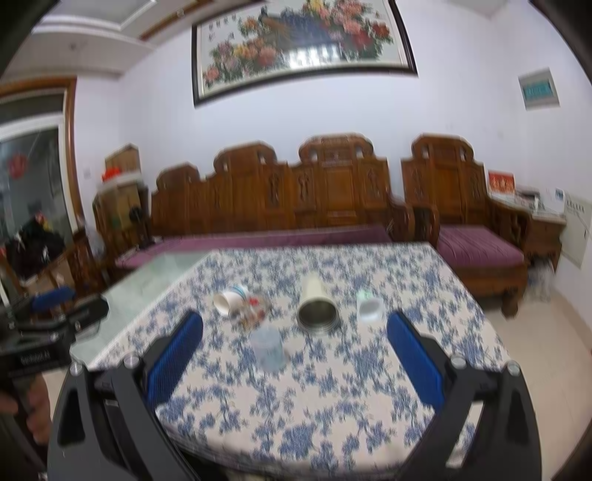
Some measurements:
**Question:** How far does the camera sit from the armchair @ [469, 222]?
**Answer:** about 1280 mm

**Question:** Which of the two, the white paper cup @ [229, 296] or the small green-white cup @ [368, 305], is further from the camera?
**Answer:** the white paper cup

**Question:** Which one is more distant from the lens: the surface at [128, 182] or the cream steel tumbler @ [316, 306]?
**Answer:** the surface at [128, 182]

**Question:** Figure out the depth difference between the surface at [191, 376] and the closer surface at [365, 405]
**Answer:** about 85 mm

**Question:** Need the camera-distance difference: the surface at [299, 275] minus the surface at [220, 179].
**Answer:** about -965 mm

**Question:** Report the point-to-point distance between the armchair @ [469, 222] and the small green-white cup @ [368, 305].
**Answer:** about 1393 mm

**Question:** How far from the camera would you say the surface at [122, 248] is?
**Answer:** about 1597 mm

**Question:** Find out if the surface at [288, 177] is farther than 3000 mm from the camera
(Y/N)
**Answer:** N

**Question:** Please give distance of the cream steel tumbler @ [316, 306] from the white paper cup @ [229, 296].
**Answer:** about 226 mm

